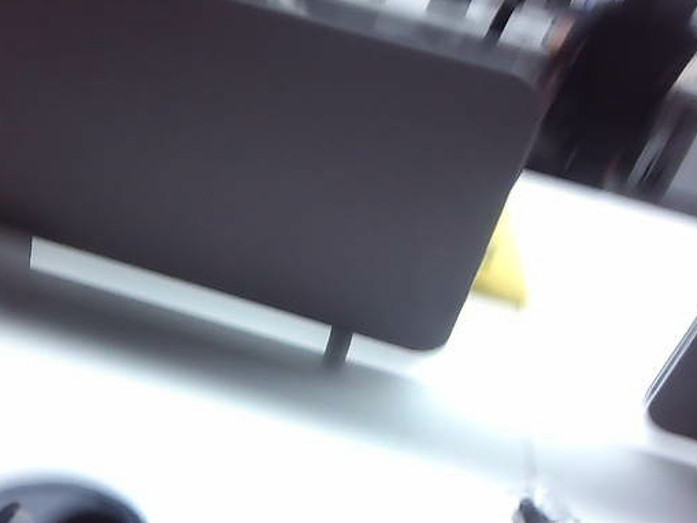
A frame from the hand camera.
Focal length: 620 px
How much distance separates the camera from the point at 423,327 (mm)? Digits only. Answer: 605
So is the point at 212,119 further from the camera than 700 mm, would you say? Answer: No
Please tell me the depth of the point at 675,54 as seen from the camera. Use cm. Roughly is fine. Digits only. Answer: 253
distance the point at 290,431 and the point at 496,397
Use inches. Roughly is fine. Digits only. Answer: 9
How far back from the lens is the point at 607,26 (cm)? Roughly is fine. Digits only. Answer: 253
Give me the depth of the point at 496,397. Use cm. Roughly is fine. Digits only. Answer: 65
